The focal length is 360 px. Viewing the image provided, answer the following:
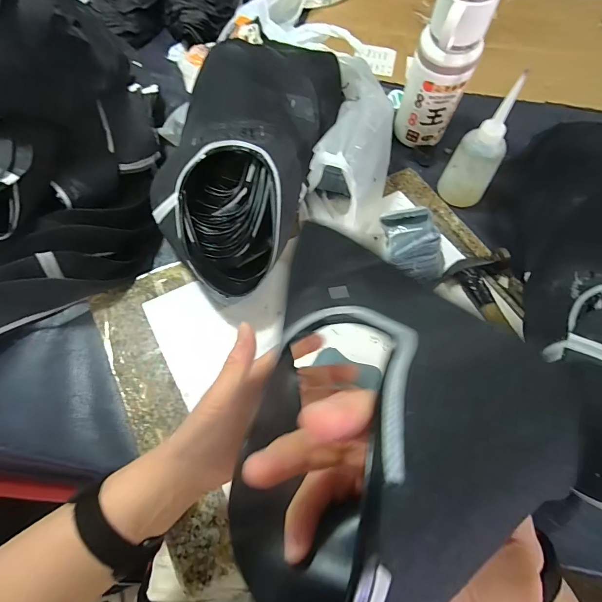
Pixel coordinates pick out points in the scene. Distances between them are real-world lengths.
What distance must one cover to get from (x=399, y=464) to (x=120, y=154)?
1.789ft

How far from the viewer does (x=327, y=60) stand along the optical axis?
533 millimetres

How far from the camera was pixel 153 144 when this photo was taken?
0.526 metres

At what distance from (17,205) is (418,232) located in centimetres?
45.1

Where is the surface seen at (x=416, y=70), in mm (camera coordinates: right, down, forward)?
(157, -314, 493)

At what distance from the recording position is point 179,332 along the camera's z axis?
416 millimetres

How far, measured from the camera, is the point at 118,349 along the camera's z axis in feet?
1.308

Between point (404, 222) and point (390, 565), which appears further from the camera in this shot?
point (404, 222)

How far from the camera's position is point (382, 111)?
1.535 ft

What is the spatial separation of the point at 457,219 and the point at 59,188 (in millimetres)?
532

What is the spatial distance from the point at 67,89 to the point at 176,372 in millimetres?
361

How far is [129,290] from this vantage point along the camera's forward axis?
434 millimetres

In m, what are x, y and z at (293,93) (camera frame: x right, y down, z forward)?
(-0.009, -0.258, 0.449)

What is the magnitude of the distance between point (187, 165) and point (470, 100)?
55.2 cm

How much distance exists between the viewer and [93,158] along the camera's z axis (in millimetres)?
483

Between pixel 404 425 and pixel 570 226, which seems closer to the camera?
pixel 404 425

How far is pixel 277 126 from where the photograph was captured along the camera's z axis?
0.420 m

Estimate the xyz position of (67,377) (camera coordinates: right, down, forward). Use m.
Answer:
(-0.264, 0.086, 0.405)

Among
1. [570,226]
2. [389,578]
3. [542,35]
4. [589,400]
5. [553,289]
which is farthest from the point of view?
[542,35]

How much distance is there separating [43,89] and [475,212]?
1.892ft

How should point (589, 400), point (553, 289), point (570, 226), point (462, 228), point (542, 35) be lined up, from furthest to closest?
point (542, 35) → point (462, 228) → point (570, 226) → point (553, 289) → point (589, 400)

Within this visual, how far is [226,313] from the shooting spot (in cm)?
43.0

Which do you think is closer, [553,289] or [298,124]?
[553,289]
